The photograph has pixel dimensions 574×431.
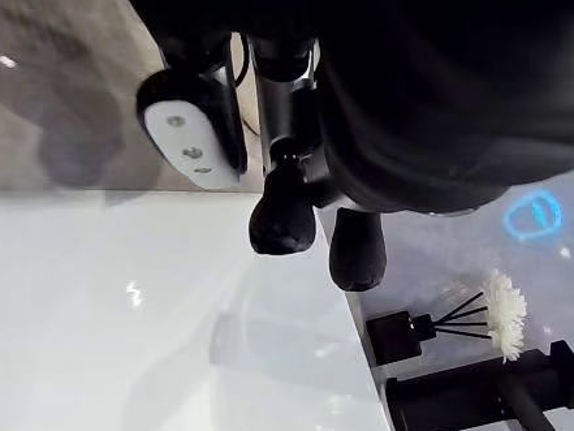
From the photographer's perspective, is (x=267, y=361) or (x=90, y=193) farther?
(x=267, y=361)

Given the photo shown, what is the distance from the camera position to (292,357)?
0.298 metres

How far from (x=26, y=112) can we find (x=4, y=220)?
0.102ft

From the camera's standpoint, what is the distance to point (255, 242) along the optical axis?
5.08 inches

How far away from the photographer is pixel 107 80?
5.85 inches

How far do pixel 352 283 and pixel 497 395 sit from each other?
311 mm

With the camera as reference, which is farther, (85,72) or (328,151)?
(85,72)

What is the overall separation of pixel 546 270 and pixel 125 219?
374 millimetres

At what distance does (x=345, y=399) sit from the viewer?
298 millimetres

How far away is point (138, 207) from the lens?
0.569 feet

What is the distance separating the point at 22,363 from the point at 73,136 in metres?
0.071

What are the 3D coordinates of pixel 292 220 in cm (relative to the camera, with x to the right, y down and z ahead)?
(0.2, 0.2, 12.4)

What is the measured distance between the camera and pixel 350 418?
0.976 feet

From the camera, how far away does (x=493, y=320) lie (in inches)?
13.39

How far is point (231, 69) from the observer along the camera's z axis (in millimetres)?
106

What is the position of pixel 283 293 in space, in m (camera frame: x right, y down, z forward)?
(-0.003, 0.059, 0.299)

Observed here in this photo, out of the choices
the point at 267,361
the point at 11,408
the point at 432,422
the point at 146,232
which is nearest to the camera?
the point at 11,408

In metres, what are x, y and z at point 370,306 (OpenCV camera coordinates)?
(0.085, 0.094, 0.400)

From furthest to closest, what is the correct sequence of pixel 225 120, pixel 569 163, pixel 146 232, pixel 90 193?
1. pixel 146 232
2. pixel 90 193
3. pixel 225 120
4. pixel 569 163

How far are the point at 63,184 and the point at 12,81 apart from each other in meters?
0.034

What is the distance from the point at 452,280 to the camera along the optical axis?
38.0 centimetres

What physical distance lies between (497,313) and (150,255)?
29.9 cm

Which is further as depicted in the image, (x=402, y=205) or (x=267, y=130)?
(x=267, y=130)
